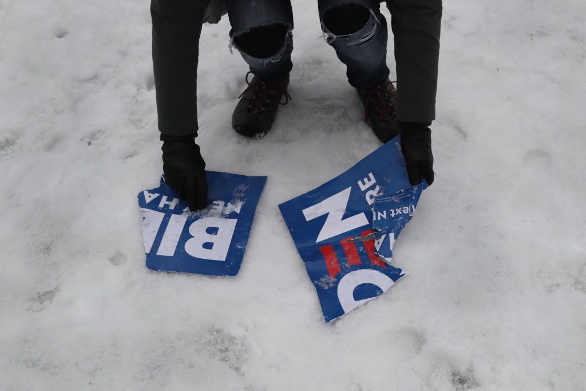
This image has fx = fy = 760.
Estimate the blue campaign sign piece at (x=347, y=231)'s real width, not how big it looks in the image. Approximately 31 centimetres.
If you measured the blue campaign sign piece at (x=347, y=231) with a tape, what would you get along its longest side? 45 centimetres end to end.
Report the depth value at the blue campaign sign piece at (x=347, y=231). About 177 centimetres from the camera.
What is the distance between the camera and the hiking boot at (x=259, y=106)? Close to 198 centimetres.
